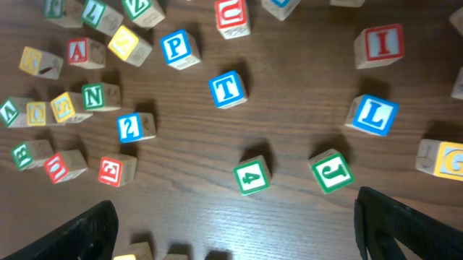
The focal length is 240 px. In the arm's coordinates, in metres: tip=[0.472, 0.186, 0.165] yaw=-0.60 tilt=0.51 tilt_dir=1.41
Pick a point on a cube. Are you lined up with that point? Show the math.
Cube: pixel (372, 114)
Spot straight below the gripper: (262, 168)
Error right in the picture ≈ 0.097 m
Error up in the picture ≈ 0.051 m
Picture right, in the arm's axes = (cos(yaw), sin(yaw)) = (cos(-0.60), sin(-0.60)) = (0.825, -0.565)
Picture up, in the arm's axes = (-sin(yaw), cos(yaw)) = (0.565, 0.825)
Move = error right · picture right + error up · picture up = 0.097 · (0.825, -0.565) + 0.051 · (0.565, 0.825) = (0.109, -0.013) m
New position = tip + move = (0.472, 0.186) + (0.109, -0.013) = (0.581, 0.173) m
Distance to move = √(0.109² + (-0.013)²) = 0.110 m
Lined up (within 0.02 m)? 0.110 ≥ 0.02, so no
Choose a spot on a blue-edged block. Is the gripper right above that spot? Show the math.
Blue-edged block: pixel (226, 85)
Spot straight below the gripper: (262, 168)
Error right in the picture ≈ -0.036 m
Error up in the picture ≈ 0.083 m
Picture right, in the arm's axes = (cos(yaw), sin(yaw)) = (cos(-0.60), sin(-0.60)) = (0.825, -0.565)
Picture up, in the arm's axes = (-sin(yaw), cos(yaw)) = (0.565, 0.825)
Move = error right · picture right + error up · picture up = -0.036 · (0.825, -0.565) + 0.083 · (0.565, 0.825) = (0.017, 0.089) m
New position = tip + move = (0.472, 0.186) + (0.017, 0.089) = (0.489, 0.275) m
Distance to move = √(0.017² + 0.089²) = 0.091 m
Lined up (within 0.02 m)? 0.091 ≥ 0.02, so no
